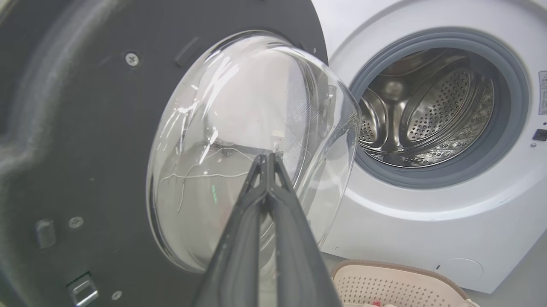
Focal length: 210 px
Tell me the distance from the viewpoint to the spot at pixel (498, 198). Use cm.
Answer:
Estimated at 43.7 centimeters.
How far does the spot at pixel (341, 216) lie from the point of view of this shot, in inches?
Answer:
22.8 inches, roughly.
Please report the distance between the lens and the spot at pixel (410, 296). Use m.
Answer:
Approximately 0.501 meters.
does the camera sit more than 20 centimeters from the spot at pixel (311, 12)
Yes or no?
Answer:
Yes
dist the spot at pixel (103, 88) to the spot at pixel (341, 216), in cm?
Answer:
Best guess: 58.6 centimeters.
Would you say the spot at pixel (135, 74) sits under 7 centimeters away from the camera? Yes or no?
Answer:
No
